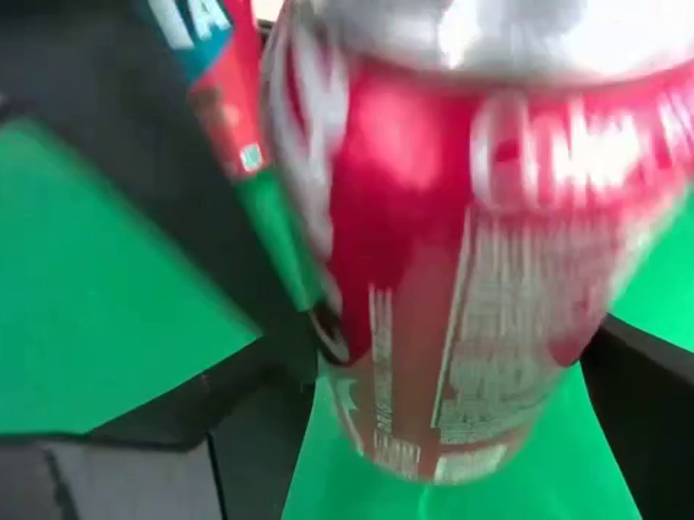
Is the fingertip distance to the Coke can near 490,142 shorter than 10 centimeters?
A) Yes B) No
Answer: A
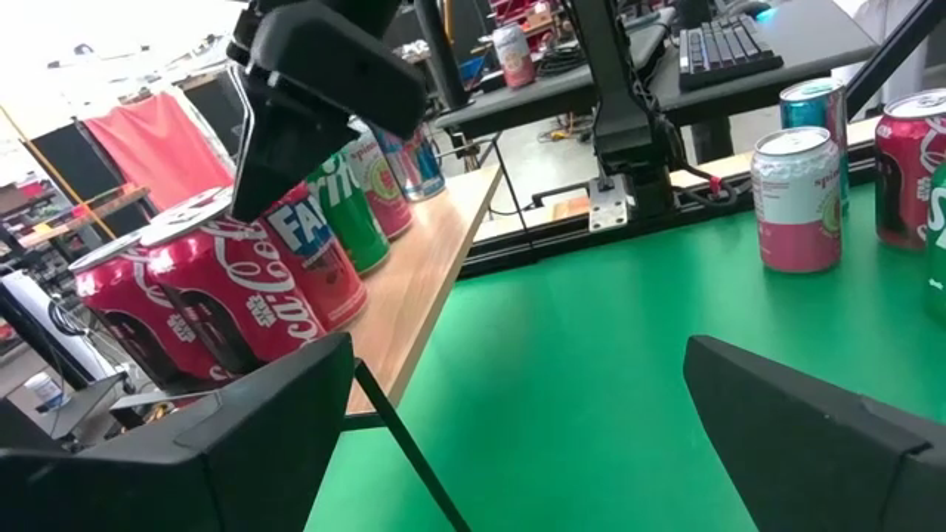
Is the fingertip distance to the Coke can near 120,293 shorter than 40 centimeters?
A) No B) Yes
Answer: B
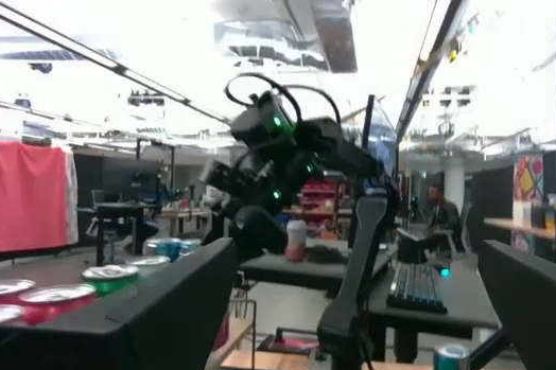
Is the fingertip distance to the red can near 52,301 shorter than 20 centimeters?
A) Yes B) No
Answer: B
